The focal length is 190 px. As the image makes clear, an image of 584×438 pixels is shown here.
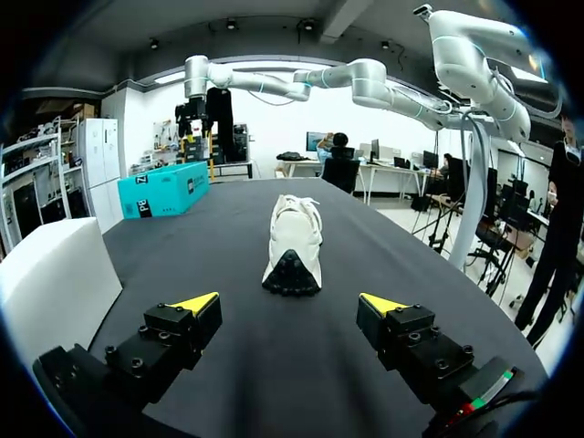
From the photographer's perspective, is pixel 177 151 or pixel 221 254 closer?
pixel 221 254

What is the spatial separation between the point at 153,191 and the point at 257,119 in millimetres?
3023

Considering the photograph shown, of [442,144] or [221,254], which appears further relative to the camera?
[442,144]

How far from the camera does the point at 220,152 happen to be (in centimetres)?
275.7

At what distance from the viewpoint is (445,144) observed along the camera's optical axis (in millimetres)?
3518

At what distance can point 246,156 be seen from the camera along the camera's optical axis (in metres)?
2.837

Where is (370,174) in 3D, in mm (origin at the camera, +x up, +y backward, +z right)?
(927, -3351, 1528)

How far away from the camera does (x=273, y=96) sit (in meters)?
2.896

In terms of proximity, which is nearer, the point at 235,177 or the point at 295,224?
the point at 295,224

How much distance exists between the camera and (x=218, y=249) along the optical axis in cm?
39.1

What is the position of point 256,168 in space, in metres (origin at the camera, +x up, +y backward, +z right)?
(0.996, -3.340, -0.602)

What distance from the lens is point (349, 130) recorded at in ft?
10.817

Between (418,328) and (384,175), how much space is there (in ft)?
14.300

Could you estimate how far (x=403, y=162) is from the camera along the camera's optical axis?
3.199 m

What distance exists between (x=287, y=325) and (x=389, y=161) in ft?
13.436

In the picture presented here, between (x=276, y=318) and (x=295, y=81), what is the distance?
0.956 m

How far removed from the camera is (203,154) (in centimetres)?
273.7

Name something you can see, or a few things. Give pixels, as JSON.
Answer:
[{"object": "white box", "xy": [50, 278]}]
